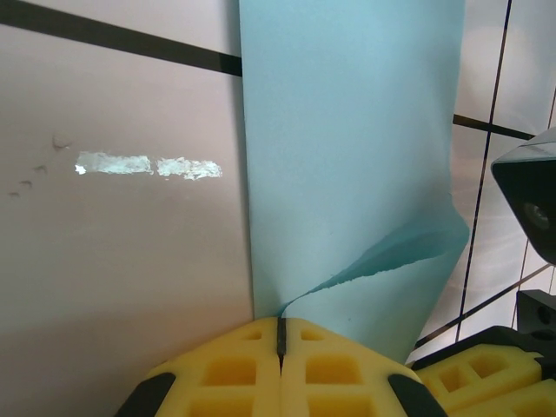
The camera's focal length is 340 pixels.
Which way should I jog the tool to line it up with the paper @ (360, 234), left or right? Right
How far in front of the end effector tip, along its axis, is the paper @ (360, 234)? 0.028m
